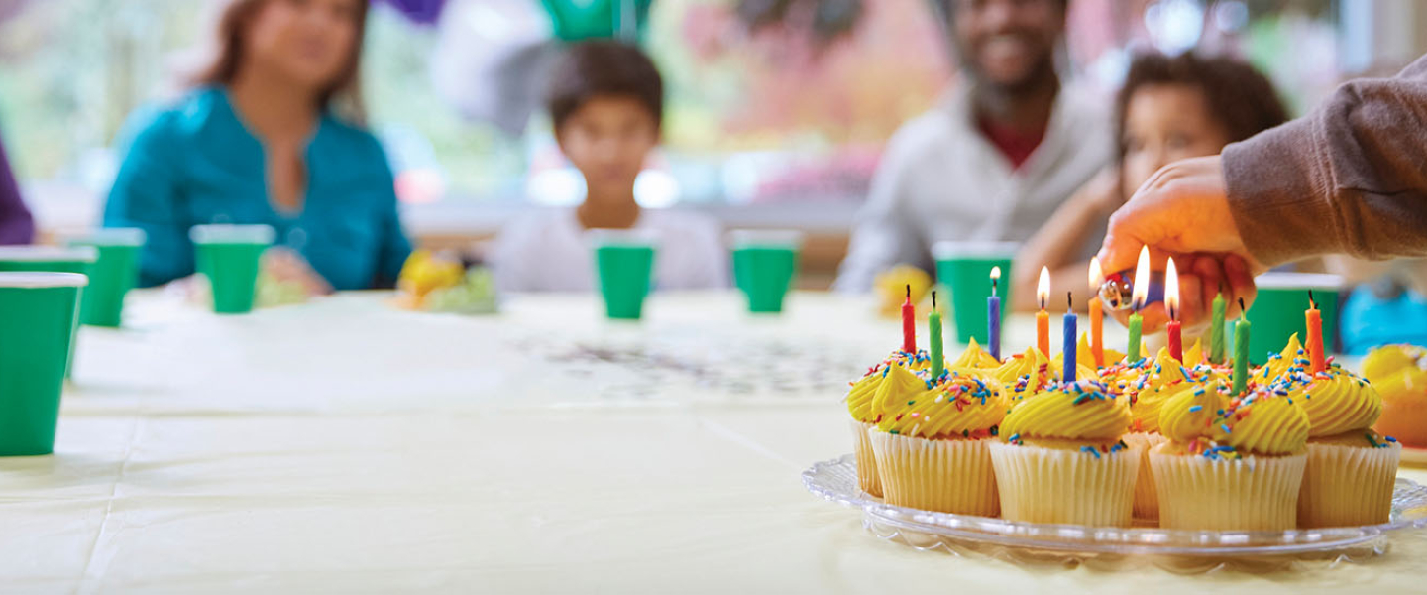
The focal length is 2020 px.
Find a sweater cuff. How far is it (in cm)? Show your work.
Pixel: (1280, 194)
Edges: (1264, 132), (1296, 259)
Apparent size = sqrt((1296 - 1264)^2 + (259 - 132)^2) = 131 px
Physical size ≈ 6.8 cm
Depth = focal length * physical size / apparent size = 2020 * 6.8 / 131 = 104.9 cm
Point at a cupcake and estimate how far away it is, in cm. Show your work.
Pixel: (1340, 445)
Edges: (1296, 337), (1362, 524)
Apparent size = sqrt((1362 - 1296)^2 + (524 - 337)^2) = 198 px
Physical size ≈ 8.8 cm
Depth = focal length * physical size / apparent size = 2020 * 8.8 / 198 = 89.8 cm
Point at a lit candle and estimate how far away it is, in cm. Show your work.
Pixel: (1138, 302)
Edges: (1131, 360), (1147, 246)
Apparent size = sqrt((1147 - 1131)^2 + (360 - 246)^2) = 115 px
Physical size ≈ 5.6 cm
Depth = focal length * physical size / apparent size = 2020 * 5.6 / 115 = 98.4 cm
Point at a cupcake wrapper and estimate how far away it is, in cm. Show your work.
Pixel: (1228, 491)
Edges: (1154, 485), (1297, 494)
Apparent size = sqrt((1297 - 1154)^2 + (494 - 485)^2) = 143 px
Physical size ≈ 6.1 cm
Depth = focal length * physical size / apparent size = 2020 * 6.1 / 143 = 86.2 cm
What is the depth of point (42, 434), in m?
1.061
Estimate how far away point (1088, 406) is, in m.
0.867
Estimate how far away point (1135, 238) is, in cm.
109.5
